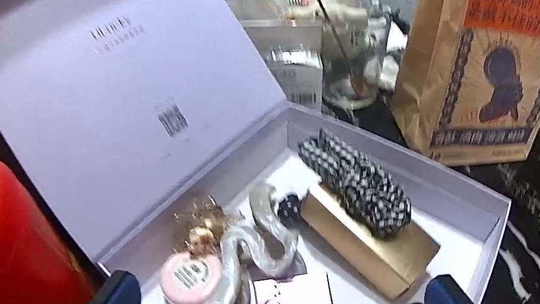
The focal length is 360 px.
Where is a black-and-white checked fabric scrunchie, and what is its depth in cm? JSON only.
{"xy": [374, 200], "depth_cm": 23.0}
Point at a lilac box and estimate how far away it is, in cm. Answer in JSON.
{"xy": [116, 72], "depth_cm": 23.8}
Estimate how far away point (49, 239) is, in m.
0.181
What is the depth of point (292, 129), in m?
0.351
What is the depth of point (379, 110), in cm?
42.4
